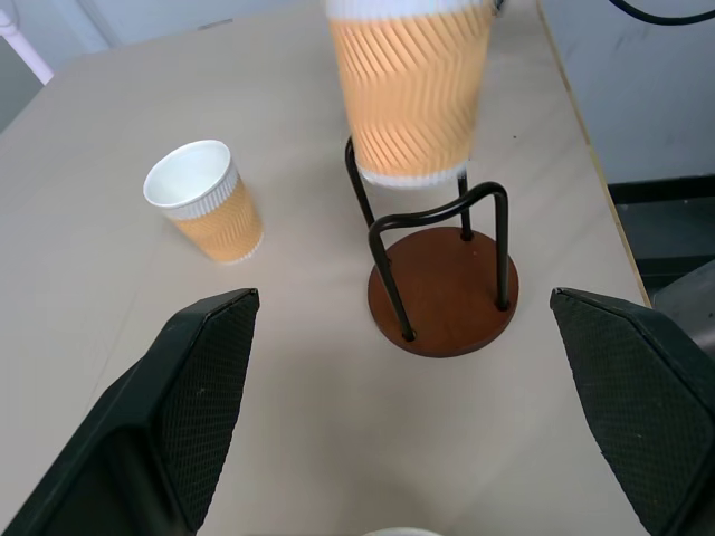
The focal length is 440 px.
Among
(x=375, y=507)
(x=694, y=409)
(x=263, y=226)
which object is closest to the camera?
(x=694, y=409)

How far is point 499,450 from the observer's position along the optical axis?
248mm

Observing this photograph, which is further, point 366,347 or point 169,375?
point 366,347

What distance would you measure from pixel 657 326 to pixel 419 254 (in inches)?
10.17

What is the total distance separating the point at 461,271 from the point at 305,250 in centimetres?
13.1

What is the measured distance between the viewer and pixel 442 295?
306mm

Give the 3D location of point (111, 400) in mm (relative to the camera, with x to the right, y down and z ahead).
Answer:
(-34, 18, 61)

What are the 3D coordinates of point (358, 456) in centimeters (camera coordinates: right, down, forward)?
(0.0, 11.3, 26.5)

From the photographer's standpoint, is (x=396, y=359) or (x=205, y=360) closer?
(x=205, y=360)

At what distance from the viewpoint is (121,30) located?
2.745 ft

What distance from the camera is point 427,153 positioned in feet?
0.631

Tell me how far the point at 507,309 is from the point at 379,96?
0.171 m

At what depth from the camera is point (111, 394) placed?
6.2 centimetres

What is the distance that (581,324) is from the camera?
0.090 metres

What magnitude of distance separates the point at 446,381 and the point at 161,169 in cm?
27.2

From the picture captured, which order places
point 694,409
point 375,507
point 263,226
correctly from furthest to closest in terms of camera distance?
1. point 263,226
2. point 375,507
3. point 694,409

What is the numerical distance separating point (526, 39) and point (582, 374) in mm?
471

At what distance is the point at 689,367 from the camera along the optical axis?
0.211ft

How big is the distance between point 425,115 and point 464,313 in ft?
0.502

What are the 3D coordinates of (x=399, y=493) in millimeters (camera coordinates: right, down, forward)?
(24, 127, 249)

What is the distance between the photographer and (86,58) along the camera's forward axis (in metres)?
0.792

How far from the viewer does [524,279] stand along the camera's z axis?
303 millimetres
